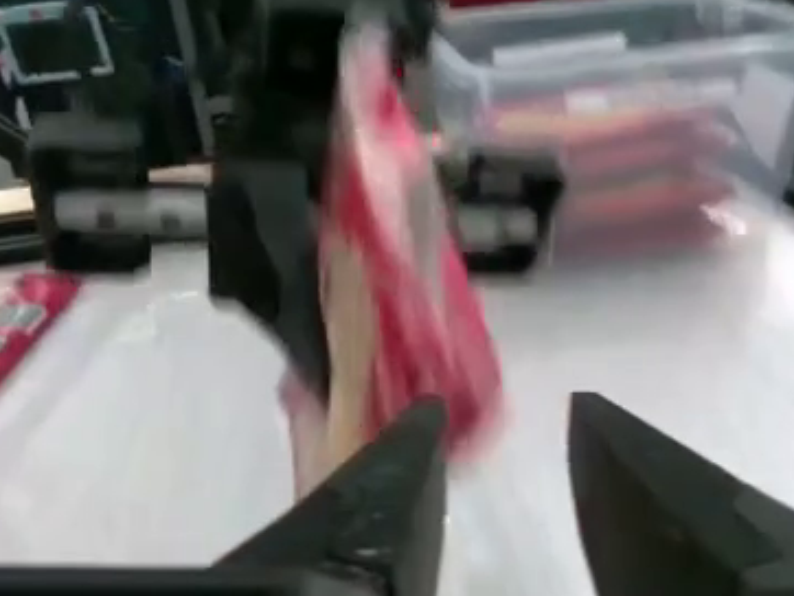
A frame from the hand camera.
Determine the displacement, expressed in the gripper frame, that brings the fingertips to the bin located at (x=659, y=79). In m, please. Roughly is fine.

Right: 0.12 m, then up: 0.03 m, then forward: 0.33 m.

